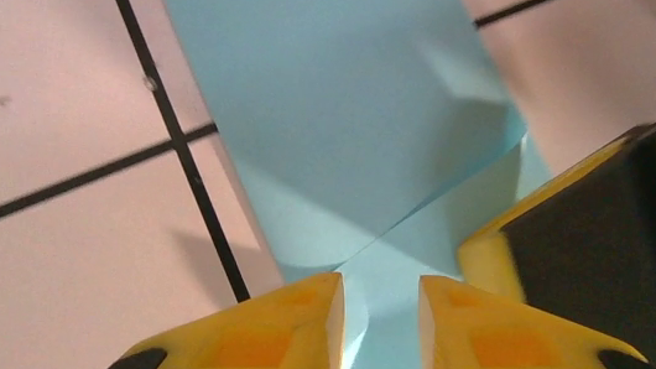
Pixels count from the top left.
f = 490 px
Cam view up-or-down from the tool axis for the white tile at x=66, y=99:
Up
fingertip approach distance the white tile at x=66, y=99:
66 millimetres
required lateral move for the white tile at x=66, y=99:
Left
